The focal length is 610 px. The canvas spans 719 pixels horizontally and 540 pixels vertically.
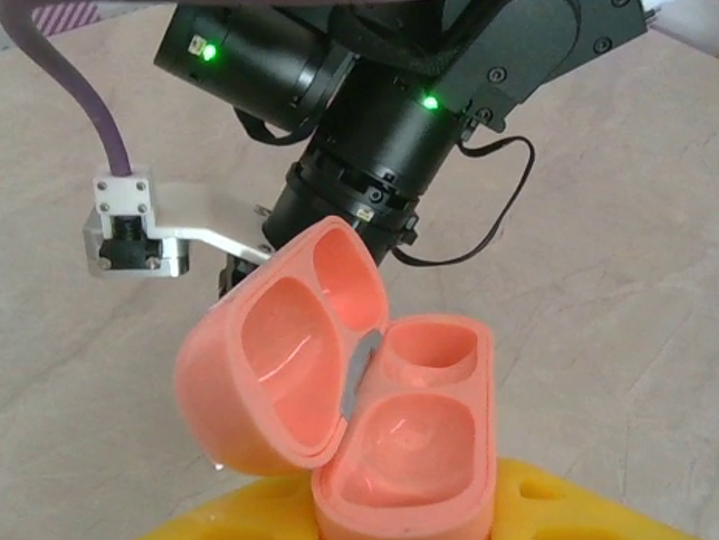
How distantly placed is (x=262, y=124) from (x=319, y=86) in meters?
0.050

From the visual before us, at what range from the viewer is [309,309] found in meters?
0.084

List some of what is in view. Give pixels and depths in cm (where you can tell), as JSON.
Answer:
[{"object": "purple cable", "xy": [30, 30]}, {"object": "case", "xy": [406, 489], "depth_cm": 7.0}, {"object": "lid", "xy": [282, 360], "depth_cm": 7.8}]

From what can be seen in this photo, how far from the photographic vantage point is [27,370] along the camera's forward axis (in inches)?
14.49

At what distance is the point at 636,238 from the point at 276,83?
0.357 m

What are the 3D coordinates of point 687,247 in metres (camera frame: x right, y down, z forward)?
(0.264, -0.018, 0.470)

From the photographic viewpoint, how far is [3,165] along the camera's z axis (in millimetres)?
484

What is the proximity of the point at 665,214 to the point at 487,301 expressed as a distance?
197mm

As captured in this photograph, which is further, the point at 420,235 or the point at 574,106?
the point at 574,106

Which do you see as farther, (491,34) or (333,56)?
(333,56)

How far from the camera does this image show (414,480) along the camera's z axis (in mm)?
71

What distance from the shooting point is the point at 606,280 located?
1.452 feet

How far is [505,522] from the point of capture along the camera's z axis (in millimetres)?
67

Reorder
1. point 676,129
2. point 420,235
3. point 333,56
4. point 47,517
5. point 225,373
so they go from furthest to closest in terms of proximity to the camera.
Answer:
point 676,129, point 420,235, point 47,517, point 333,56, point 225,373

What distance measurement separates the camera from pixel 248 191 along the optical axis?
482 millimetres

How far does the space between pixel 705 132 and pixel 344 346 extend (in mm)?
626

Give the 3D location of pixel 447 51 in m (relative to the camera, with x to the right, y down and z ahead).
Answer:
(0.031, -0.077, 0.212)

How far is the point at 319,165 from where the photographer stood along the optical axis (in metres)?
0.261
